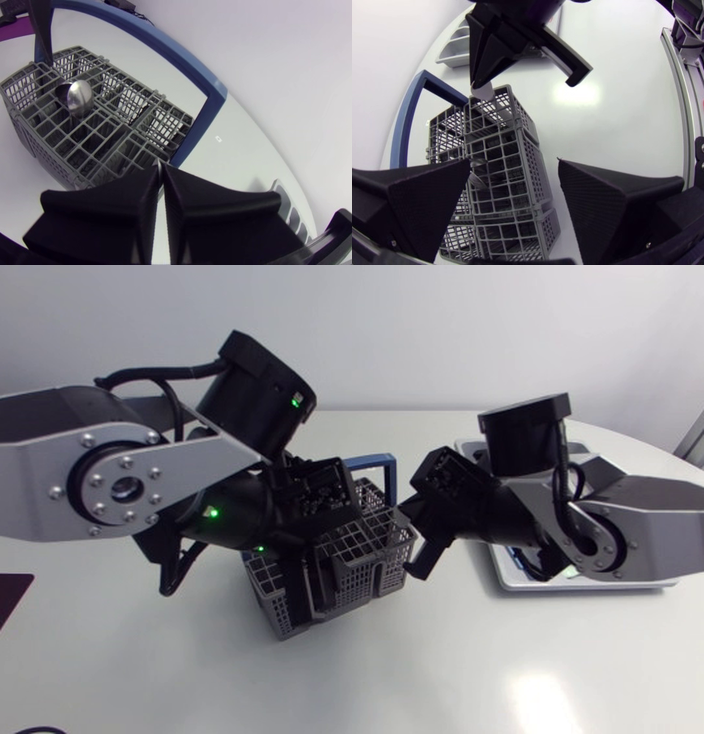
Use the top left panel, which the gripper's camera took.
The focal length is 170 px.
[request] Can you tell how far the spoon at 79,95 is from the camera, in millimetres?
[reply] Its depth is about 120 millimetres.
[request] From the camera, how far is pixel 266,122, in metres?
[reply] 0.576 metres, roughly.
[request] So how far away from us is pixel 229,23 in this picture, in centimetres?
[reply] Approximately 53.6 centimetres.
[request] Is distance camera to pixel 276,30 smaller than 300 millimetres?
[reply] No.
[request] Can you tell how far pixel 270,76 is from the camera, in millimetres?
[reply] Roughly 513 millimetres from the viewpoint.
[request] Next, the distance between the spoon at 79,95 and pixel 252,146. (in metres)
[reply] That's roughly 0.490 metres.
